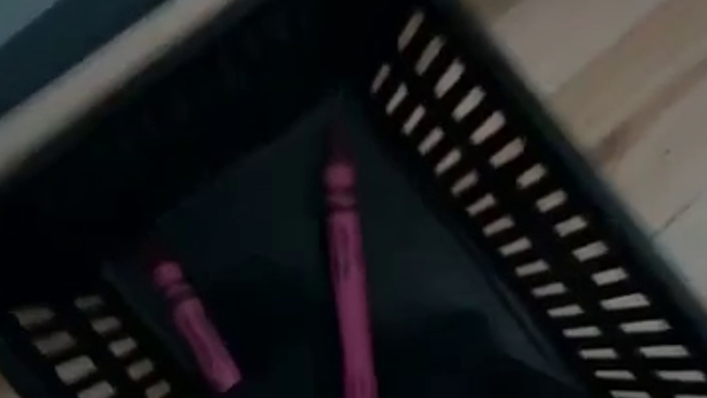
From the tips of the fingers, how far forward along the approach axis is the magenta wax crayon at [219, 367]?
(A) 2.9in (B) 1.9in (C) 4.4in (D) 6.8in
(B) 1.9in
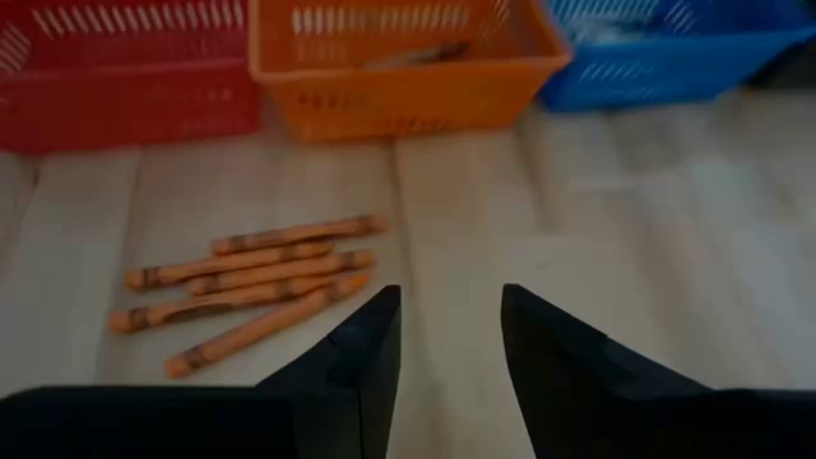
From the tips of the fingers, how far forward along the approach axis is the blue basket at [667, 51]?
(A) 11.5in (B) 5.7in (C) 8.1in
(B) 5.7in
